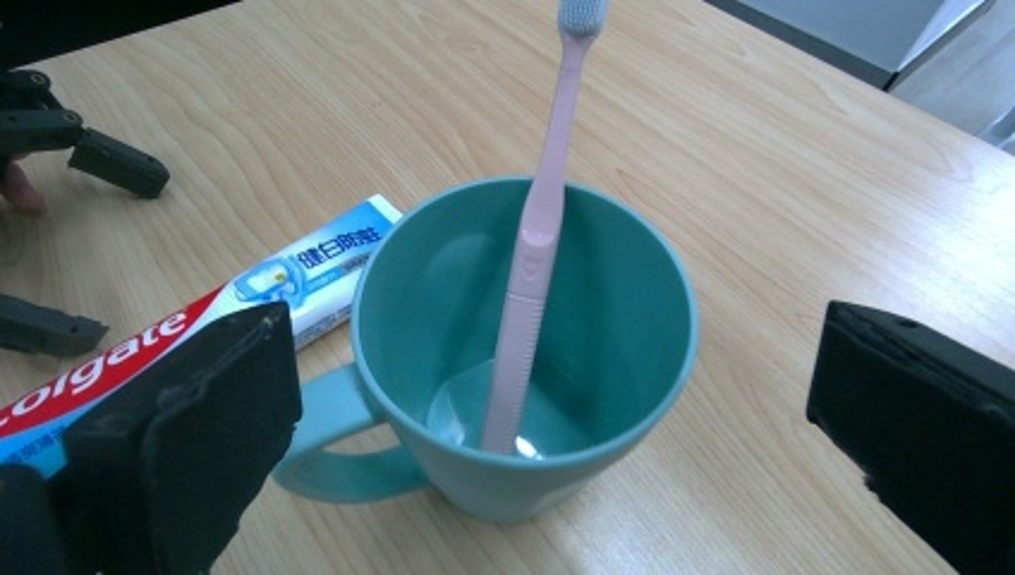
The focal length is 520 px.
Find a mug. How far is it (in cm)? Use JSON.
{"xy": [618, 336], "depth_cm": 17.8}
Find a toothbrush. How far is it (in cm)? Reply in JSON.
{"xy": [527, 291], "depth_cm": 15.7}
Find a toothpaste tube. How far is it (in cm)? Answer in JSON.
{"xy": [307, 276], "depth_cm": 23.0}
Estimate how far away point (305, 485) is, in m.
0.143
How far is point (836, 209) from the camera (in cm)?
29.4
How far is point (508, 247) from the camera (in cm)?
17.8
